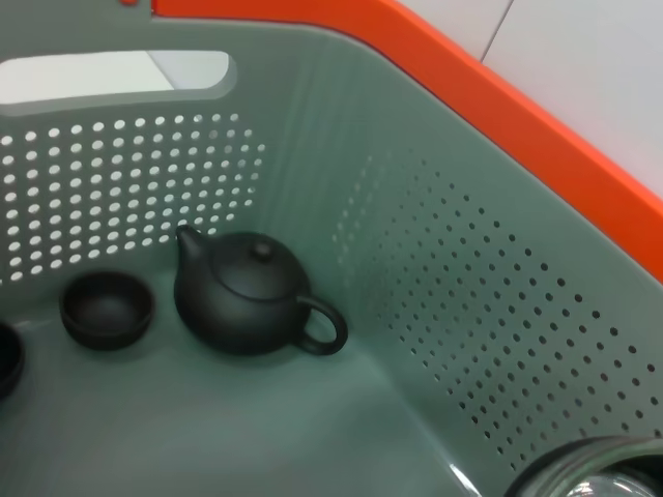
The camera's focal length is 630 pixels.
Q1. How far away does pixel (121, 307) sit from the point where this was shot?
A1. 34.8 centimeters

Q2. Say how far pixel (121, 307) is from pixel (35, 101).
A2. 11.9 centimeters

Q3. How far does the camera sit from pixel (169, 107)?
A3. 31.8 centimeters

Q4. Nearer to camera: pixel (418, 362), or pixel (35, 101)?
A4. pixel (35, 101)

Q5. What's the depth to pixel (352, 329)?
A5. 41.5 centimeters

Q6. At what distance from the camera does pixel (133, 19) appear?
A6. 27.4 centimeters

